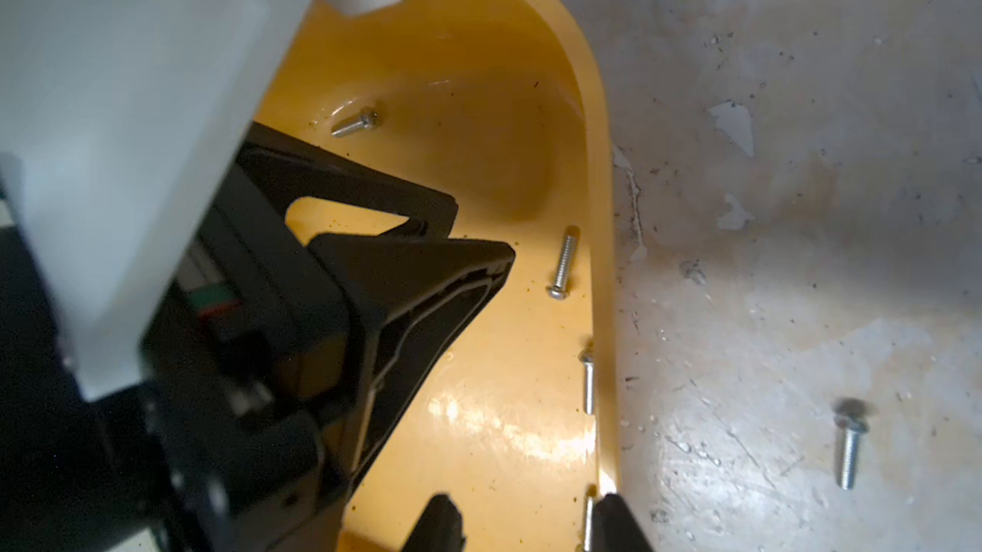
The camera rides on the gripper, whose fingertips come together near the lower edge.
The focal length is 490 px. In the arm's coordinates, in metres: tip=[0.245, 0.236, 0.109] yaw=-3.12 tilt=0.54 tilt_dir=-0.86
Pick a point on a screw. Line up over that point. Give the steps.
Screw: pixel (570, 237)
Where the gripper would land: (593, 375)
Offset right in the picture ≈ -0.009 m
Offset up in the picture ≈ 0.048 m
Picture right, in the arm's axes = (cos(yaw), sin(yaw)) = (cos(-3.12), sin(-3.12)) = (-1.000, -0.022)
Picture up, in the arm's axes = (-sin(yaw), cos(yaw)) = (0.022, -1.000)
Move = offset right × picture right + offset up × picture up = -0.009 × (-1.000, -0.022) + 0.048 × (0.022, -1.000) = (0.010, -0.048) m
New position = tip + move = (0.245, 0.236) + (0.010, -0.048) = (0.255, 0.188) m
Length of the move = √(0.010² + (-0.048)²) = 0.049 m
Lined up before moving (within 0.02 m)? 0.049 ≥ 0.02, so no
